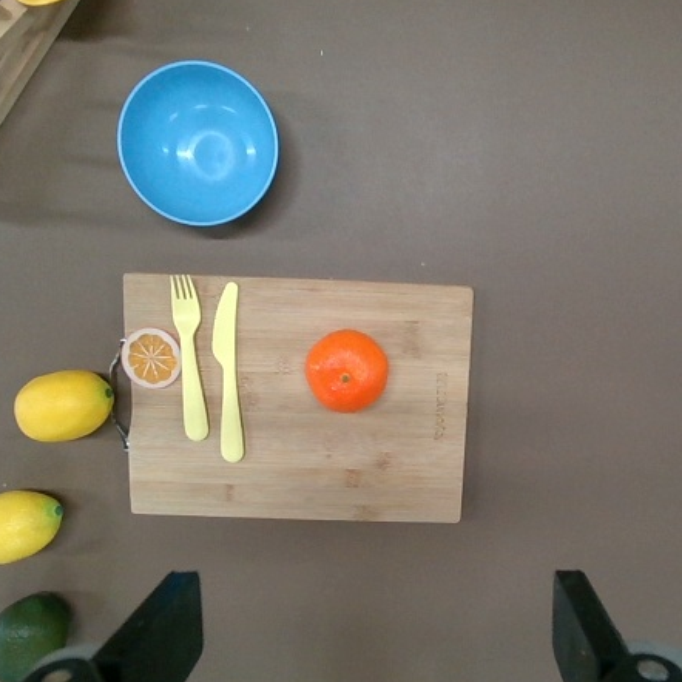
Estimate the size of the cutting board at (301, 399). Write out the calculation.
Physical size ≈ 32.3 cm
Edge pixels: (131, 393), (466, 405)
Apparent size = √((466 − 131)² + (405 − 393)²) = 335 px
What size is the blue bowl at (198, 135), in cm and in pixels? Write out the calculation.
Physical size ≈ 13.8 cm
Edge pixels: (198, 60), (198, 226)
Apparent size = 226 − 60 = 166 px
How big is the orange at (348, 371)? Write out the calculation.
Physical size ≈ 7.3 cm
Edge pixels: (324, 336), (370, 404)
Apparent size = √((370 − 324)² + (404 − 336)²) = 82 px
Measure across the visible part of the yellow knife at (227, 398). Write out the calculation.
Physical size ≈ 16.6 cm
Edge pixels: (224, 289), (229, 460)
Apparent size = √((229 − 224)² + (460 − 289)²) = 171 px
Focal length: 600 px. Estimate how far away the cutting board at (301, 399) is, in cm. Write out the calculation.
Depth = focal length × physical size / apparent size = 600 × 32.3 / 335 = 57.9 cm
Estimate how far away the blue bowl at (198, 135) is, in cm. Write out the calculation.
Depth = focal length × physical size / apparent size = 600 × 13.8 / 166 = 49.9 cm
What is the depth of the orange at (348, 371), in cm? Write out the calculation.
Depth = focal length × physical size / apparent size = 600 × 7.3 / 82 = 53.4 cm
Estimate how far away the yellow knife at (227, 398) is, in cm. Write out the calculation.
Depth = focal length × physical size / apparent size = 600 × 16.6 / 171 = 58.2 cm
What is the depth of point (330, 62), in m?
0.550
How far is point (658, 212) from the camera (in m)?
0.581
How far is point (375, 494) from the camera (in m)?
0.599
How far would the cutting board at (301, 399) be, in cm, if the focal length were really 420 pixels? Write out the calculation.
Depth = focal length × physical size / apparent size = 420 × 32.3 / 335 = 40.5 cm
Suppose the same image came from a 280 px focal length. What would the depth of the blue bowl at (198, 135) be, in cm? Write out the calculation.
Depth = focal length × physical size / apparent size = 280 × 13.8 / 166 = 23.3 cm
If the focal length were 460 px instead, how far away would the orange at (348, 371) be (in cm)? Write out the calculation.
Depth = focal length × physical size / apparent size = 460 × 7.3 / 82 = 41.0 cm
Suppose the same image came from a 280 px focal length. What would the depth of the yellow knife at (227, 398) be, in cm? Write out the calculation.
Depth = focal length × physical size / apparent size = 280 × 16.6 / 171 = 27.2 cm
